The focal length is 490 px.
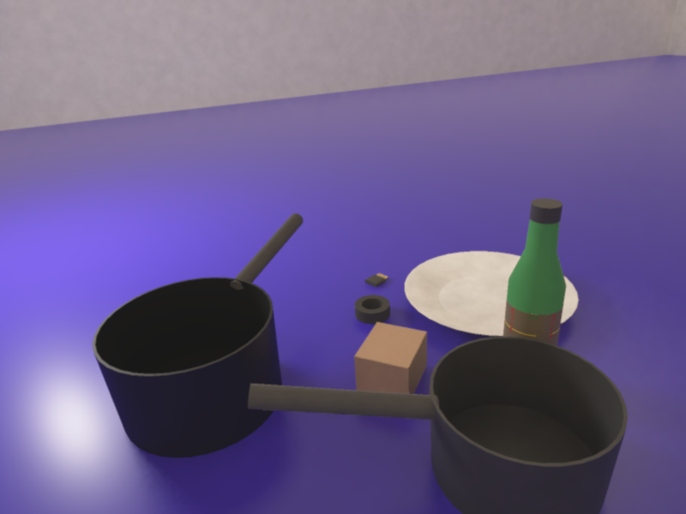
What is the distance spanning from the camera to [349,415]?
22.42 inches

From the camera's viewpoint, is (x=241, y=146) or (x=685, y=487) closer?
(x=685, y=487)

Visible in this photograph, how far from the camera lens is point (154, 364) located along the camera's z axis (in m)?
0.659

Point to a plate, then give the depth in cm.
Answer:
[469, 290], 79.4 cm

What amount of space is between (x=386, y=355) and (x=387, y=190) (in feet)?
2.490

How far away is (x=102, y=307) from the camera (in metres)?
0.832

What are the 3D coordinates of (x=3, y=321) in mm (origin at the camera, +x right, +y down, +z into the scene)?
(-561, 107, 810)

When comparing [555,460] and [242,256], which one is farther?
[242,256]

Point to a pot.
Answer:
(502,416)

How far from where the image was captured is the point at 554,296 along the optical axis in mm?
518

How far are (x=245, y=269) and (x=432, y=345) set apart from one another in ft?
0.906

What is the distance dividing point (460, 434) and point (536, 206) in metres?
0.239

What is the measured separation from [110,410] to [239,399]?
0.195 meters

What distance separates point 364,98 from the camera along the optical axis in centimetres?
269.9

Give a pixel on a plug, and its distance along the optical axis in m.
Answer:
(376, 279), 0.839 m

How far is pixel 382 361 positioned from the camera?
568mm

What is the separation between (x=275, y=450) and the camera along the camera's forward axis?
1.743ft

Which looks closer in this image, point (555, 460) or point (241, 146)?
point (555, 460)

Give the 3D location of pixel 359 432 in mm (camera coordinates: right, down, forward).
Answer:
(19, 195, 546)

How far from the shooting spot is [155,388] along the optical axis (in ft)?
1.589
